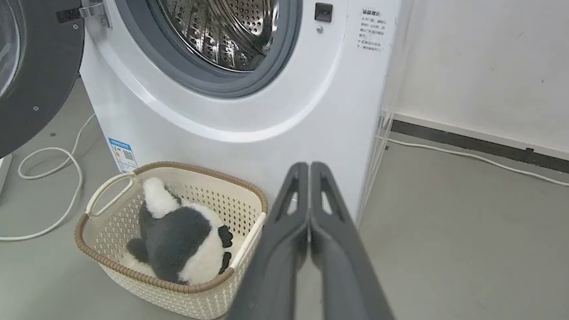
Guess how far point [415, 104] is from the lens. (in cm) 95.6
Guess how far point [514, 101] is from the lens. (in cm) 82.9
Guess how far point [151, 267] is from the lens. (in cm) 58.9
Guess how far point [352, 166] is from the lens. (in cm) 50.6
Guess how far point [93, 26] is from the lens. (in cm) 59.1
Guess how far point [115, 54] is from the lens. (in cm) 61.6
